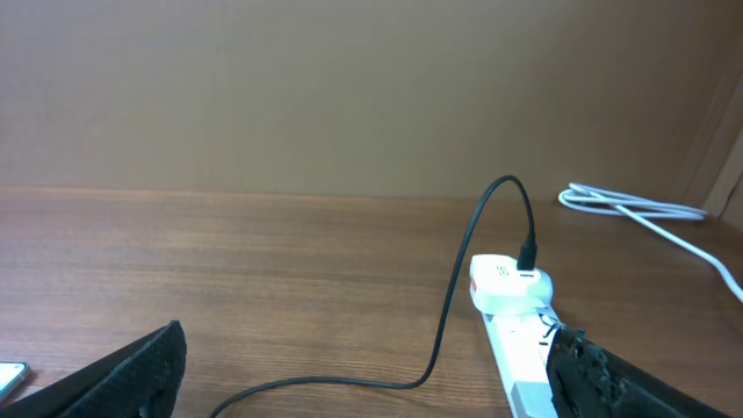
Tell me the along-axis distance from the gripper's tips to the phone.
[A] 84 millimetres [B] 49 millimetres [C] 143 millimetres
[C]
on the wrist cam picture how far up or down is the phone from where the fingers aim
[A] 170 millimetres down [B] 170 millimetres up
[A]
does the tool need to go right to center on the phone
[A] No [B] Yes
[A]
